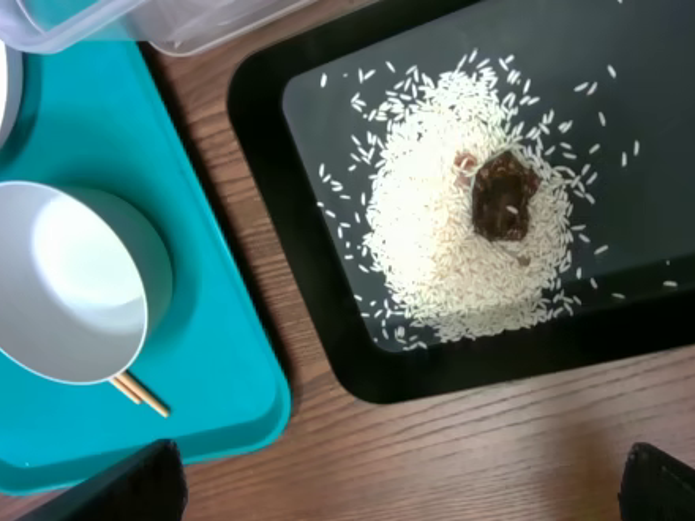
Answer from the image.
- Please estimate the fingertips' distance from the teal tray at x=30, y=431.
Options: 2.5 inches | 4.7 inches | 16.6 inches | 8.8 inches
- 16.6 inches
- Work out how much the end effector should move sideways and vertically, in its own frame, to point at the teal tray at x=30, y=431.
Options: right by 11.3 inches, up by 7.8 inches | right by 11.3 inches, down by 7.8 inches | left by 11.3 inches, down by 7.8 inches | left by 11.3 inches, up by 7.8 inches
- left by 11.3 inches, down by 7.8 inches
